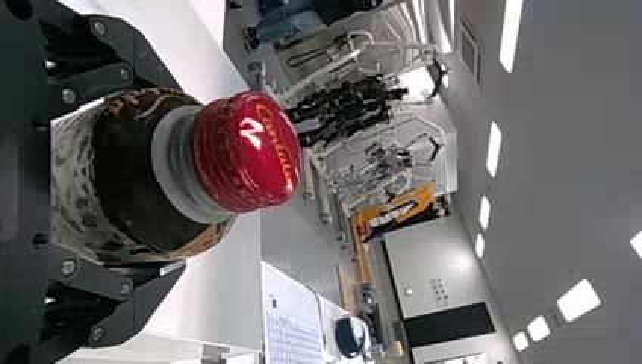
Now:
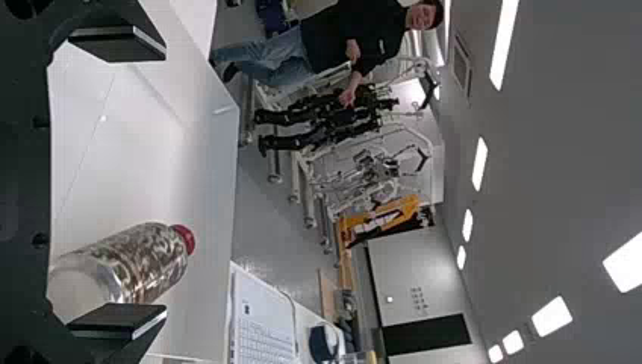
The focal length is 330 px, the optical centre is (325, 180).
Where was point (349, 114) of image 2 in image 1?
[358, 107]
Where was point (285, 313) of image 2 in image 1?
[310, 306]
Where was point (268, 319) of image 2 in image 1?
[295, 312]
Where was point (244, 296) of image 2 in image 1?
[270, 291]
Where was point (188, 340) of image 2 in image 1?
[227, 330]
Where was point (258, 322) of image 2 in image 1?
[285, 316]
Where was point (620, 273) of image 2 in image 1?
out of view
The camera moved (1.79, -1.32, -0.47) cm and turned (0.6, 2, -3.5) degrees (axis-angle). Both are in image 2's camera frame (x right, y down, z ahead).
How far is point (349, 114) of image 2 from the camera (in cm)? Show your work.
Same point in image 1: (358, 107)
Lens distortion: small
Corrected for the turn = (358, 107) rotated by (-0.6, -2, 3.5) degrees = (351, 113)
Disparity in x = 351 - 349 = 2 px, too small to triangulate
Depth ≈ 288.8 cm
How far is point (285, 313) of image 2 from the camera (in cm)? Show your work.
Same point in image 1: (310, 306)
Lens distortion: small
Corrected for the turn = (310, 306) rotated by (-0.6, -2, 3.5) degrees = (291, 309)
Disparity in x = 291 - 285 = 6 px, too small to triangulate
Depth ≈ 98.4 cm
